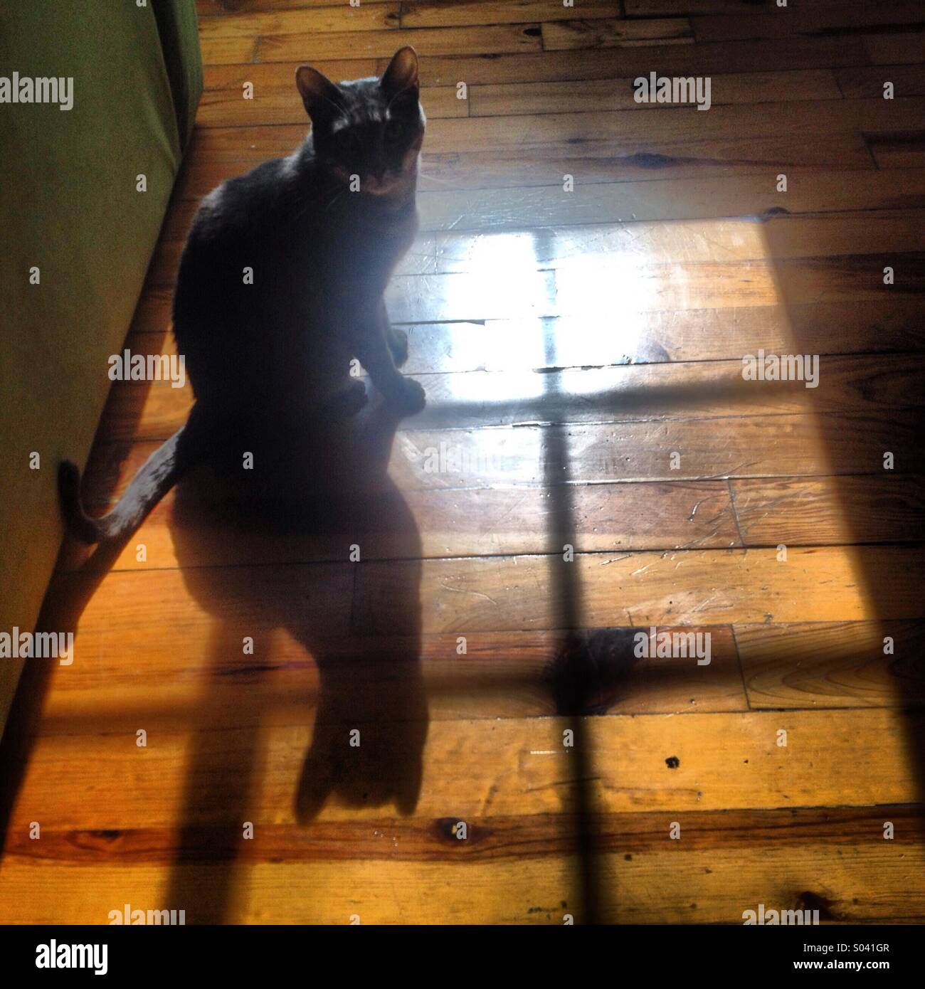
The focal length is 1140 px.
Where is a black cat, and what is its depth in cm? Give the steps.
Position in the image: (292, 285)
Edge pixels: (122, 538), (415, 55)
Apparent span = sqrt((415 - 122)^2 + (538 - 55)^2) = 565 px
Physical span ≈ 52.0 cm
Distance from the camera = focal length * physical span / apparent span = 1140 * 52.0 / 565 = 104.9 cm
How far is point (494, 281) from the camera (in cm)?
127.3
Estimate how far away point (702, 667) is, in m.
0.991
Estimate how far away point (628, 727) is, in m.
0.963
